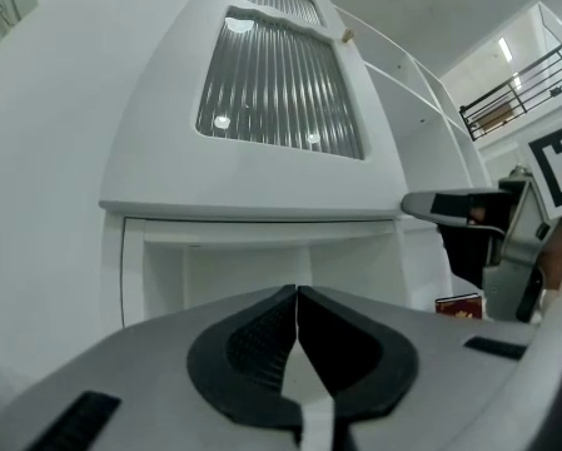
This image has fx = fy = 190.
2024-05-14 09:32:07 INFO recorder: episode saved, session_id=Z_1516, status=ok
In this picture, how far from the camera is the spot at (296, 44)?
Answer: about 196mm
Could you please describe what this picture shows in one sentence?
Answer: A black-fingered gripper points towards a white cabinet with a ribbed glass panel and an open compartment below it, with another device at the right and a railing in the upper background.
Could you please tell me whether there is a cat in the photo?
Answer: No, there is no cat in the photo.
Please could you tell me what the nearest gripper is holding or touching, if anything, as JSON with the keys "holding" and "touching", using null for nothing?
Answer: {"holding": null, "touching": null}
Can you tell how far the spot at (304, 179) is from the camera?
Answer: about 152mm
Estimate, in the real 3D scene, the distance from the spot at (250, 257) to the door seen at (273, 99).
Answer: about 292mm
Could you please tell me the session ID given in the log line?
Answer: Z_1516
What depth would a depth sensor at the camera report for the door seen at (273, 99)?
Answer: about 166mm
